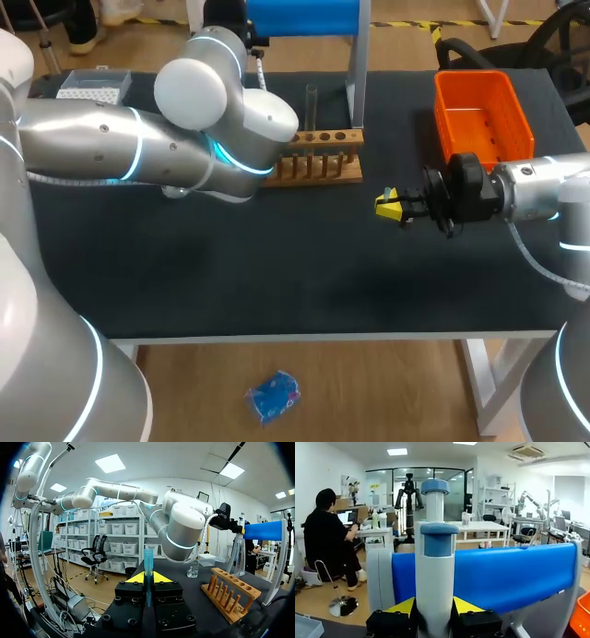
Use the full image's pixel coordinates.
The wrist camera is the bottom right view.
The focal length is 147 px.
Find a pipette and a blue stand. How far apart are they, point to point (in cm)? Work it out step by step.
Pipette: pixel (434, 579), depth ≈ 8.3 cm
Blue stand: pixel (509, 574), depth ≈ 12.6 cm
Offset in the image plane ≈ 7.4 cm
Depth offset = 12.6 − 8.3 = 4.3 cm
Straight-line distance = √(offset in the image plane² + depth offset²) = √(7.4² + 4.3²) = 8.6 cm
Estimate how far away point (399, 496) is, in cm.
284.1
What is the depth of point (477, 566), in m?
0.121
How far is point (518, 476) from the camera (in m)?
4.188
